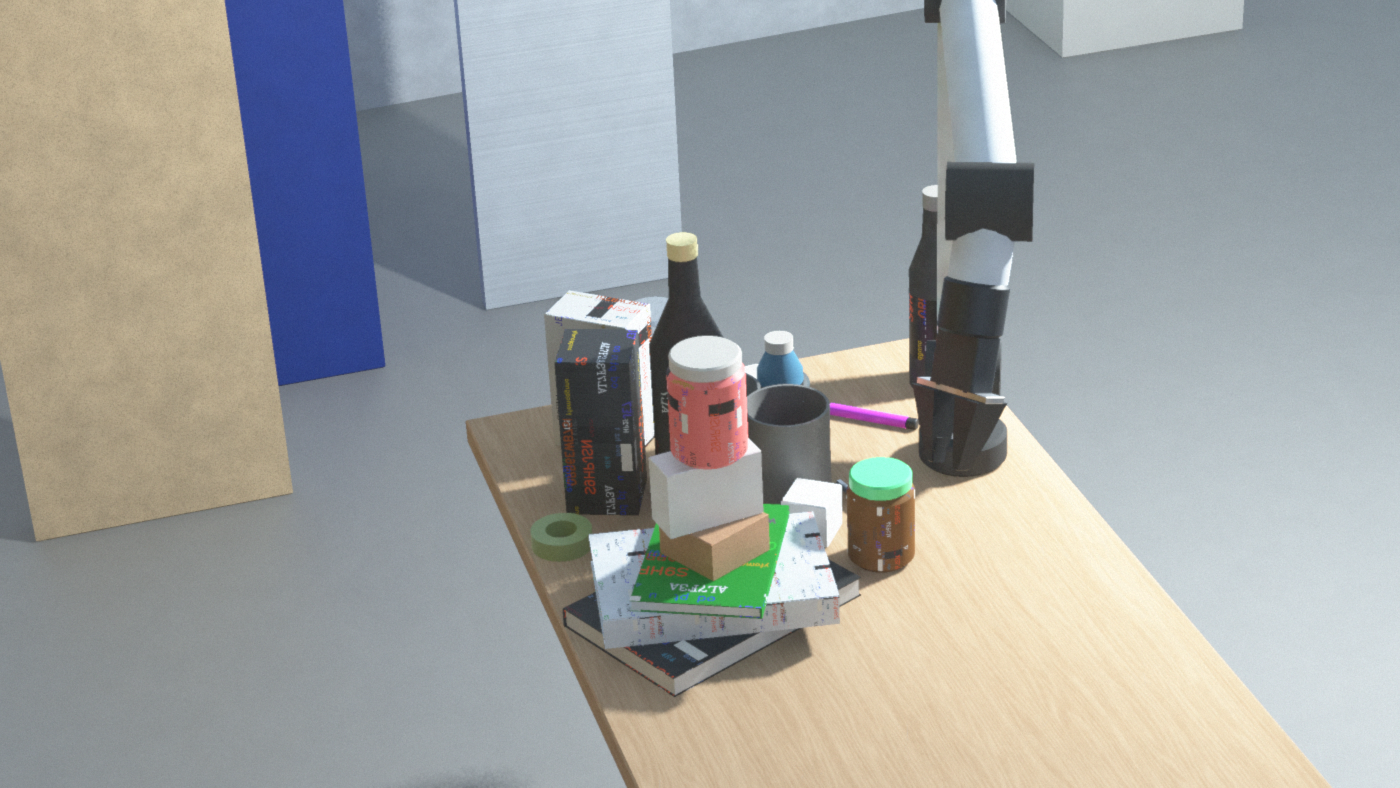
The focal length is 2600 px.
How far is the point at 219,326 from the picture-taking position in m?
3.749

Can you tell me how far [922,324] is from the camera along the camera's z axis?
2816mm

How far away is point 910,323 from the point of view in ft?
9.298

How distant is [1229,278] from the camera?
4.400 meters

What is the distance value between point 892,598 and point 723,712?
0.240 meters

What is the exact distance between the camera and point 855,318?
433.2cm

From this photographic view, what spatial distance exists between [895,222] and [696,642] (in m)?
2.321

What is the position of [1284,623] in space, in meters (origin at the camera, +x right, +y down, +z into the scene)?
(0.786, 0.309, 3.503)

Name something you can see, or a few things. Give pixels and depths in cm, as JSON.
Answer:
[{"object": "mug", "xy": [790, 436], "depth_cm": 259.7}, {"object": "box", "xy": [704, 493], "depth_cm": 241.3}]

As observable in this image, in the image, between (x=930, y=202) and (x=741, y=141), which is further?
(x=741, y=141)

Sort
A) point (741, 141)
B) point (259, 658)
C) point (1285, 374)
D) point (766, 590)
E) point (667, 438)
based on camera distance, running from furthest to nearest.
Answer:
point (741, 141), point (1285, 374), point (259, 658), point (667, 438), point (766, 590)

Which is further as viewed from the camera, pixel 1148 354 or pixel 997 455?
pixel 1148 354

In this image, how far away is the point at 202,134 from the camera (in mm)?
3608

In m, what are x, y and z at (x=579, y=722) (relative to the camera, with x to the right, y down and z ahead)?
(-0.156, 0.426, 3.377)

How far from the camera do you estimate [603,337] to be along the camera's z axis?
8.603 feet

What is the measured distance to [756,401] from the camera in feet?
8.730

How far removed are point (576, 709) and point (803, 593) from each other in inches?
40.75

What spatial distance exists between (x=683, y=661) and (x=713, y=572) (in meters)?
0.090
